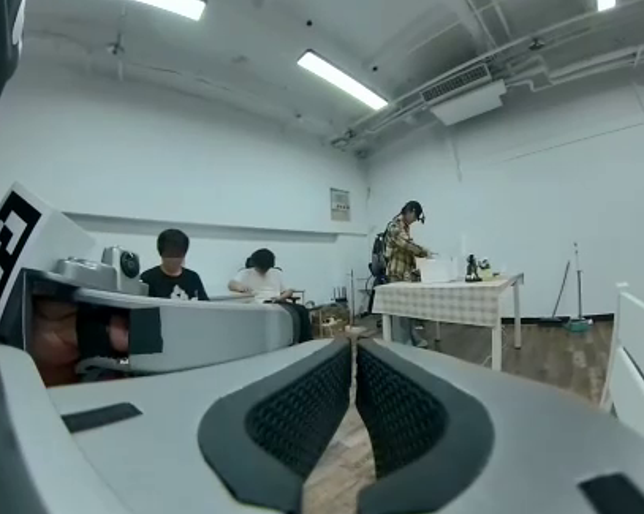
| pixel (x=189, y=46) depth estimate | 1.9 m |
| the standing person at (x=404, y=239) camera range | 2.2 m |
| closer one (pixel (x=328, y=133), pixel (x=537, y=307)) | Pixel (x=537, y=307) |
| true distance the standing person at (x=404, y=239) to pixel (x=295, y=52) | 2.5 m |
| camera-to-pixel (x=258, y=226) distance | 3.1 m |
| depth at pixel (x=470, y=331) | 2.7 m |
